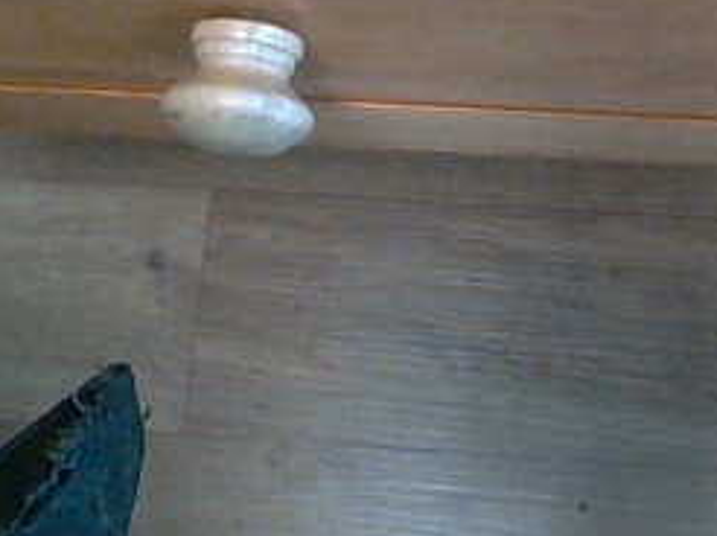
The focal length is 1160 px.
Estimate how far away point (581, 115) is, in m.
0.226
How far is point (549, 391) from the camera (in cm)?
50.6
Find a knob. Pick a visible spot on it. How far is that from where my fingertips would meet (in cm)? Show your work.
Where the fingertips would meet: pixel (597, 397), depth ≈ 10.0 cm
Knob: pixel (240, 83), depth ≈ 18.8 cm
Forward = object depth − fingertip depth = 18.8 − 10.0 = 8.8 cm
Right of the fingertips ≈ -5.1 cm
Down from the fingertips ≈ -3.1 cm
Total distance = √(forward² + right² + down²) = √(8.8² + (-5.1)² + (-3.1)²) = 10.6 cm
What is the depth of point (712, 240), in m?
0.525
